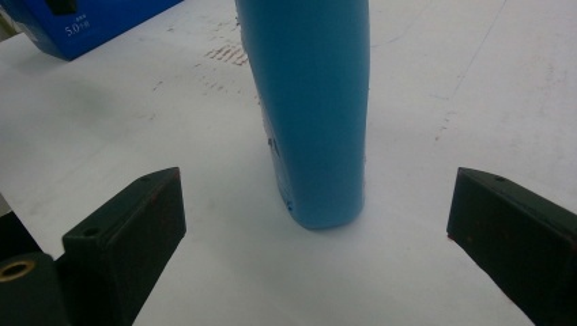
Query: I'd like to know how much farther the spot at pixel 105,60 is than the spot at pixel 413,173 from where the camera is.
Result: Compared with the spot at pixel 413,173, the spot at pixel 105,60 is farther from the lens by 20.7 centimetres.
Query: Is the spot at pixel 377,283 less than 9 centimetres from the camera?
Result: No.
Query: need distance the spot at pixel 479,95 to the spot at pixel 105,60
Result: The straight-line distance between the spot at pixel 479,95 and the spot at pixel 105,60 is 44.4 centimetres.
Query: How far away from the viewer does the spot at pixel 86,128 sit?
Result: Looking through the camera, the spot at pixel 86,128 is about 30.8 centimetres away.
